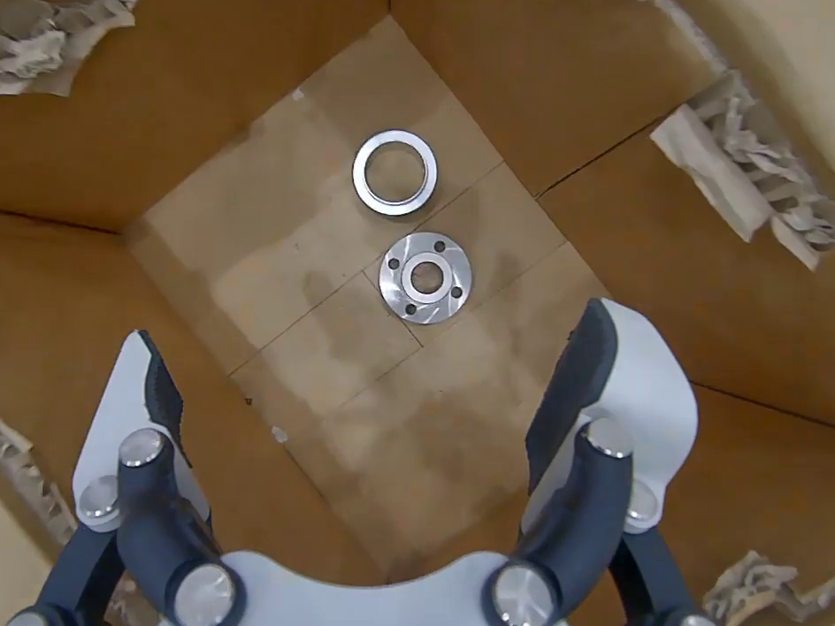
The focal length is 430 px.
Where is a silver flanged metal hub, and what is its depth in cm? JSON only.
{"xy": [429, 249], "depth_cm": 26.6}
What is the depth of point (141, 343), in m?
0.099
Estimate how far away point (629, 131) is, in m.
0.163
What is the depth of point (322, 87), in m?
0.273
